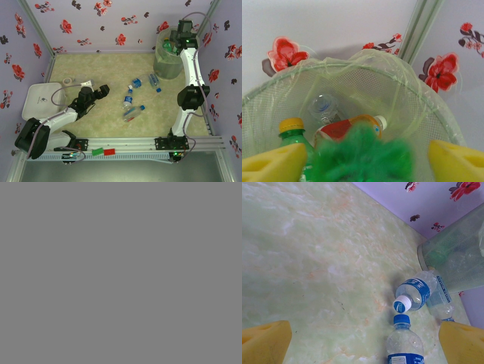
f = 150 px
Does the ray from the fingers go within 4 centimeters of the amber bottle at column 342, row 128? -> No
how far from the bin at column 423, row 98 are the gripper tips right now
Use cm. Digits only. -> 13.3
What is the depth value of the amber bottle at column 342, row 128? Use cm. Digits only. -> 20.4
